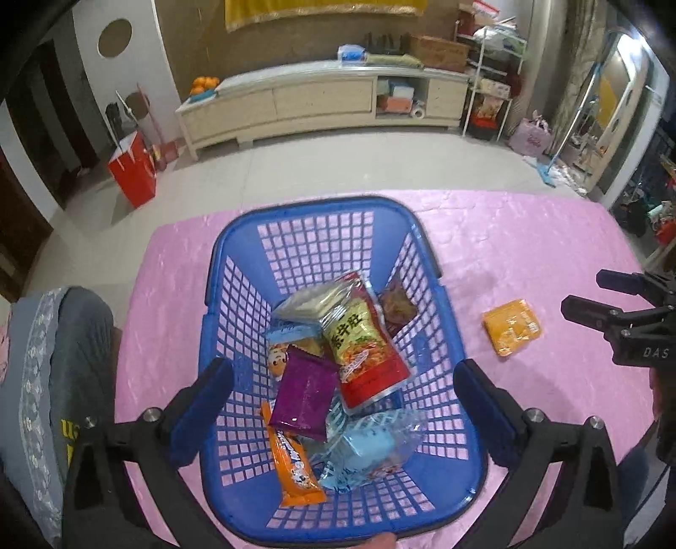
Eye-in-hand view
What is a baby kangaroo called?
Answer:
A baby kangaroo is called a joey.
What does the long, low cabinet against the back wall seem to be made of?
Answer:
Painted wood, by the look of it.
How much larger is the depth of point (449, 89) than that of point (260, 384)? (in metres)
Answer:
0.90
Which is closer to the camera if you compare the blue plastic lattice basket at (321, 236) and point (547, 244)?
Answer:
blue plastic lattice basket at (321, 236)
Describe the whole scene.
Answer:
A blue basket holding several colourful packets sits on a table with a pink cover, and one orange packet lies on the table to its right. Dark gripper fingers reach in from the bottom of the view, and another black gripper comes in from the right. Behind the table is a tiled room with a long pale cabinet, a white shelf rack and a red bin.
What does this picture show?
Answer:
It shows a gripper's view of a blue basket of packaged items on a pink-covered table in a home-like room.
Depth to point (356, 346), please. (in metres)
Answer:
0.23
